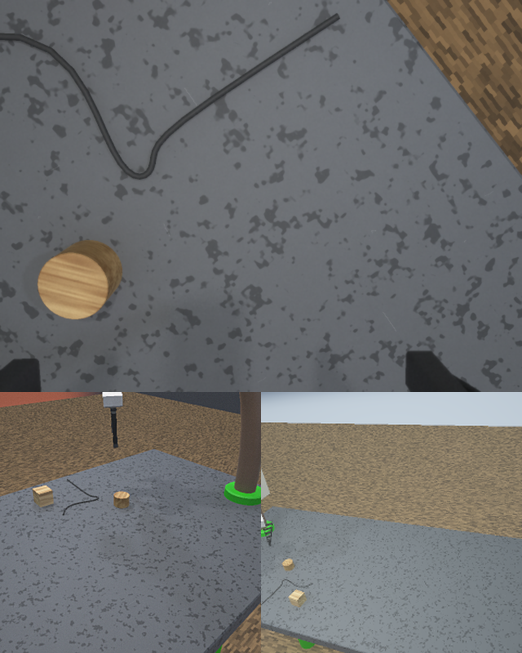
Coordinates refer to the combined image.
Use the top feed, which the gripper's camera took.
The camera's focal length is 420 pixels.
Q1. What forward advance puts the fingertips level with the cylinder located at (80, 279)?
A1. 0.095 m in the pointing direction.

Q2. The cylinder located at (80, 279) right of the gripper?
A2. No

